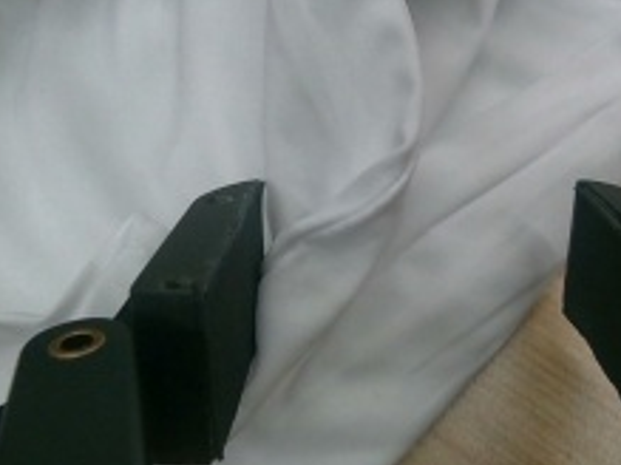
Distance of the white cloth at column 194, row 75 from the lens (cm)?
12.5 cm.
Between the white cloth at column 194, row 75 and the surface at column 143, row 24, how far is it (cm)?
2.8 cm.
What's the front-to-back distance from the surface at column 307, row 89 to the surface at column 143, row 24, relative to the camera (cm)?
3.9 cm.
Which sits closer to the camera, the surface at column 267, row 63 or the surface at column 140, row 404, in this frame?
The surface at column 140, row 404.
